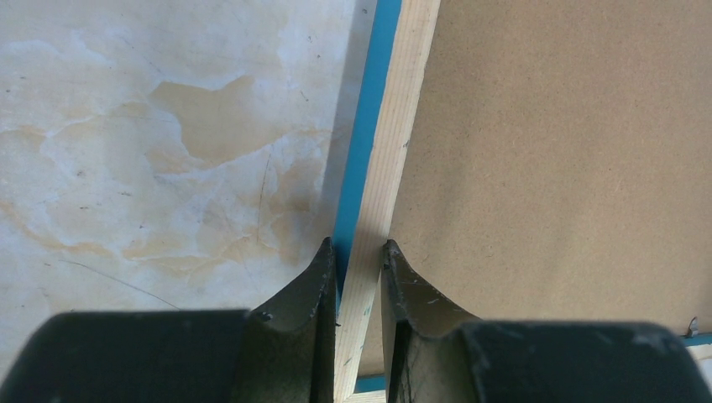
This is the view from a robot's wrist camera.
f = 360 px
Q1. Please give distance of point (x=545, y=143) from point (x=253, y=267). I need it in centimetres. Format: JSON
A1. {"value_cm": 15}

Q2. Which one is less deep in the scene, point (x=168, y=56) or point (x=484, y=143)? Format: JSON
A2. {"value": "point (x=168, y=56)"}

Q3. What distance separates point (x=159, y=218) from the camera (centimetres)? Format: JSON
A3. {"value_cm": 13}

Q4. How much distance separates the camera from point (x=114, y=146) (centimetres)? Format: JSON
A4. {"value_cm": 11}

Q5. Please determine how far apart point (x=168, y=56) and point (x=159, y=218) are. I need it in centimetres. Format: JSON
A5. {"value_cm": 5}

